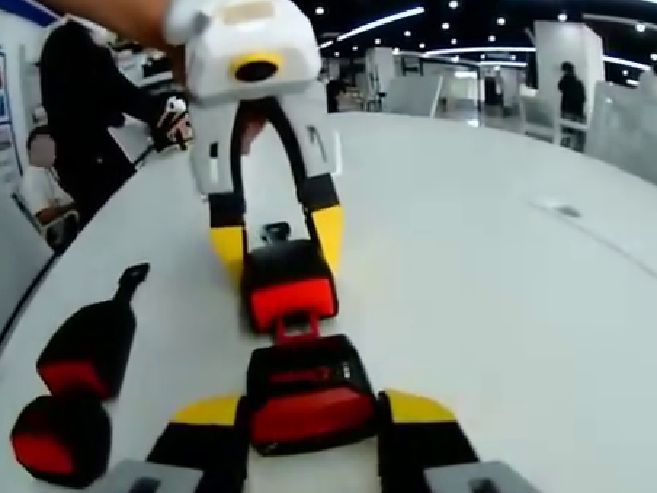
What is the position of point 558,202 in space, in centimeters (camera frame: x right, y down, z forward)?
(30.1, -6.0, 31.2)

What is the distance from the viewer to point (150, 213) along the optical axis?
0.398 meters

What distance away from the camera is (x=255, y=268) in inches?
6.91

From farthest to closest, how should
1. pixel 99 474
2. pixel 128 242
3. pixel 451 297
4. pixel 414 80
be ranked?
pixel 414 80
pixel 128 242
pixel 451 297
pixel 99 474

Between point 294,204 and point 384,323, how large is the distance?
218mm

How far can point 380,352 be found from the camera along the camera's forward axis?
5.79 inches

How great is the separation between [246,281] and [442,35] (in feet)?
22.821

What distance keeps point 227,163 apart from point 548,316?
22.2cm

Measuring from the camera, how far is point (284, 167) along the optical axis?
1.737 feet

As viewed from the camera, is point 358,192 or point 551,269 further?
point 358,192

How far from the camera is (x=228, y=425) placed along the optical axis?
77 mm

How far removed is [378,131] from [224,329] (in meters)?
0.831

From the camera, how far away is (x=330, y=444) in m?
0.094

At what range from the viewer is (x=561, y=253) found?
209 mm

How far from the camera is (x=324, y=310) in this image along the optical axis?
16.7 centimetres

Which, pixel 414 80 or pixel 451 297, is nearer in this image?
pixel 451 297

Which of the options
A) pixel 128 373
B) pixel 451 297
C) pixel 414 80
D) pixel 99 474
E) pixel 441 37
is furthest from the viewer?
pixel 441 37

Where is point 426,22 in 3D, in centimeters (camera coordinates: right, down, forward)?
(210.0, -457.9, 478.0)

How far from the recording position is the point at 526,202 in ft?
1.019

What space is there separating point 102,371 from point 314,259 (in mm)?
134

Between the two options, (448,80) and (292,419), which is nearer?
(292,419)

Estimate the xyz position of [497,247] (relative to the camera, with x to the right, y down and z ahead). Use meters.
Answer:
(0.141, 0.000, 0.227)

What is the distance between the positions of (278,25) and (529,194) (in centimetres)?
36.9
